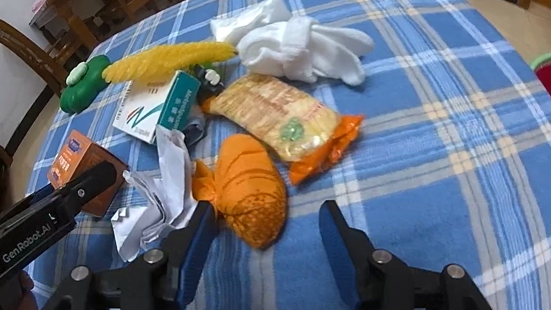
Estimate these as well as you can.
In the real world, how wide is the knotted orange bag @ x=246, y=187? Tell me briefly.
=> Approximately 0.046 m.
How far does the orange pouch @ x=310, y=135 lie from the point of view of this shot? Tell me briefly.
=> Its depth is about 0.128 m.
